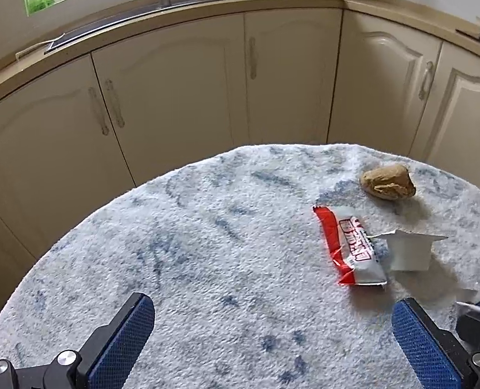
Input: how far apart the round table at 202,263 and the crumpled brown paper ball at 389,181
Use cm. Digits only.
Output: 16
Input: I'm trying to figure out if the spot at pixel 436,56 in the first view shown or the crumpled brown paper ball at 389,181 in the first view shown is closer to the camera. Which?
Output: crumpled brown paper ball at 389,181 in the first view shown
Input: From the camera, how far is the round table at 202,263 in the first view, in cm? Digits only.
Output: 19
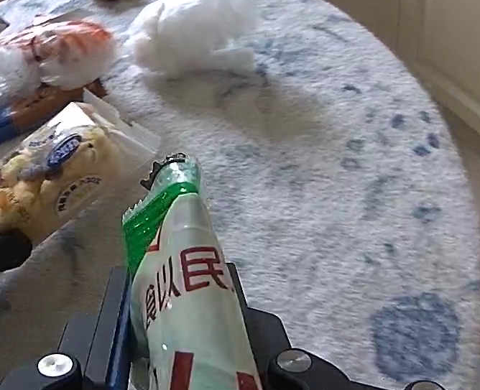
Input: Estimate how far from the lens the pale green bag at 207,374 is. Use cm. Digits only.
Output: 8
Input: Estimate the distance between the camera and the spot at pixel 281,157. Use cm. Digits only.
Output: 22
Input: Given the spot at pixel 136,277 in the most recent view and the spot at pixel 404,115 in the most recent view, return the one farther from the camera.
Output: spot at pixel 404,115 in the most recent view
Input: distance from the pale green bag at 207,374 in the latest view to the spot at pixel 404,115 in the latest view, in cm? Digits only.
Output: 19
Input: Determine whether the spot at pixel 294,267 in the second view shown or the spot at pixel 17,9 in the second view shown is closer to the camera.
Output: spot at pixel 294,267 in the second view shown
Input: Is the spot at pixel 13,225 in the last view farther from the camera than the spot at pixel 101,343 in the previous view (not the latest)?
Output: yes
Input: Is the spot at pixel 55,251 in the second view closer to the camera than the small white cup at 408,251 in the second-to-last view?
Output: no
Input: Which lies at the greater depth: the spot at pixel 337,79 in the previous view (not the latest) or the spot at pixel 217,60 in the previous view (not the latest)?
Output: spot at pixel 337,79 in the previous view (not the latest)
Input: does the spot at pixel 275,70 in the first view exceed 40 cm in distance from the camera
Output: yes
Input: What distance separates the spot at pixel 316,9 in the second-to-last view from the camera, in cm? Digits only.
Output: 79
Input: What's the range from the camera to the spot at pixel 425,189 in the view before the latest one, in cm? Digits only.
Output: 23
